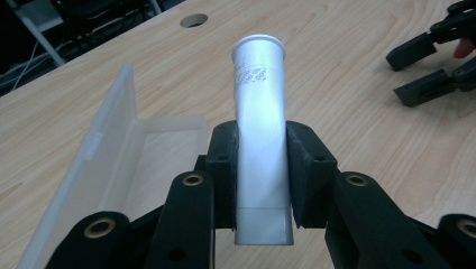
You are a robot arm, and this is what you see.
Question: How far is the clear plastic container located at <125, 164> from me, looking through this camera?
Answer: The distance from the camera to the clear plastic container located at <125, 164> is 22.6 cm.

